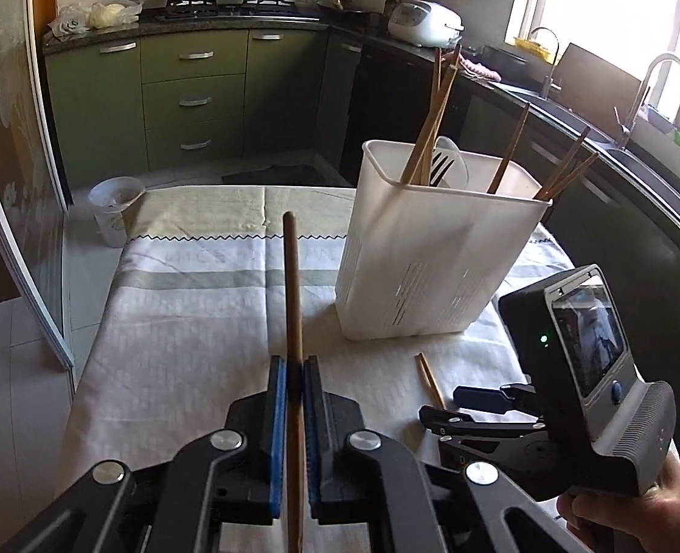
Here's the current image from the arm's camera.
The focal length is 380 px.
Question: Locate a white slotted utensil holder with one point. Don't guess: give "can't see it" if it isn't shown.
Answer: (429,255)

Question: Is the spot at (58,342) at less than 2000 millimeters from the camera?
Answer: Yes

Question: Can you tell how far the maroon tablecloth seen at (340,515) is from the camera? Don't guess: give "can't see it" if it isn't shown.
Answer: can't see it

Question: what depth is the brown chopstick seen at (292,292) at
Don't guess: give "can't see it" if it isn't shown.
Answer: 138 millimeters

